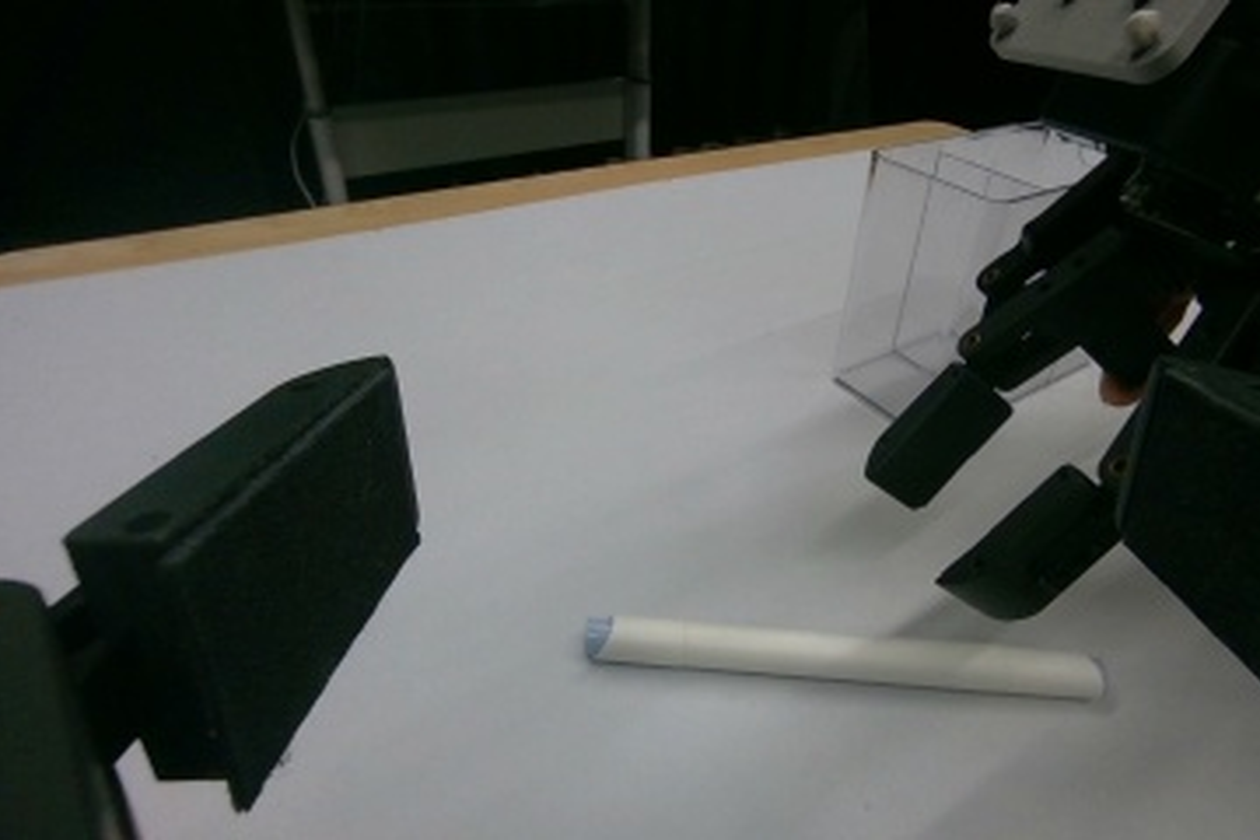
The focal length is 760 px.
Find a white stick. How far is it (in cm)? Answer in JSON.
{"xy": [922, 663], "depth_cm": 21.6}
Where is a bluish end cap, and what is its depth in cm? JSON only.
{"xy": [596, 624], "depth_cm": 21.9}
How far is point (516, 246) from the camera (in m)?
0.446
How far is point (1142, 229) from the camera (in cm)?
18.1
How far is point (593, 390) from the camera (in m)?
0.334
